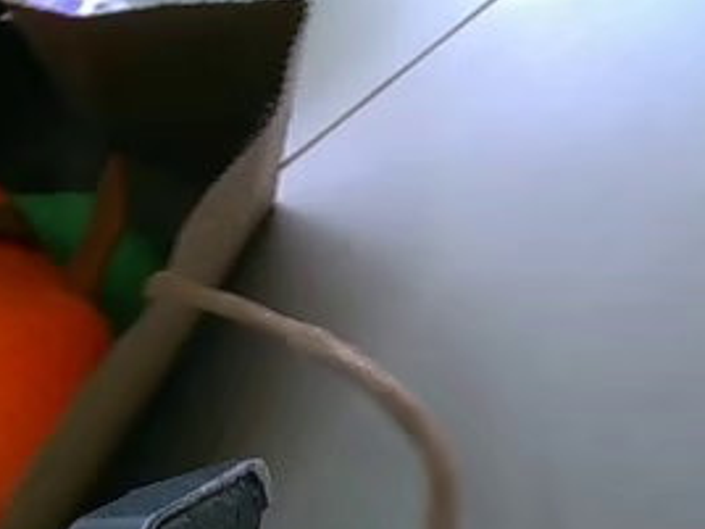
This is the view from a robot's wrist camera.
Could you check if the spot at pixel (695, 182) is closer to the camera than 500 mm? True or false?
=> True
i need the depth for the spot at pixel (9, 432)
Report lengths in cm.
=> Somewhere near 23.6 cm.
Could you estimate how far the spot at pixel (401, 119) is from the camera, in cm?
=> That's 28.6 cm.
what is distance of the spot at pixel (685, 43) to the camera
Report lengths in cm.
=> Around 21.5 cm.
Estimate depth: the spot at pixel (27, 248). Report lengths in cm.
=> It's about 26.9 cm away.
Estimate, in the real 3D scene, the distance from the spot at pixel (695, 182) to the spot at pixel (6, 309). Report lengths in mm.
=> Somewhere around 155 mm.
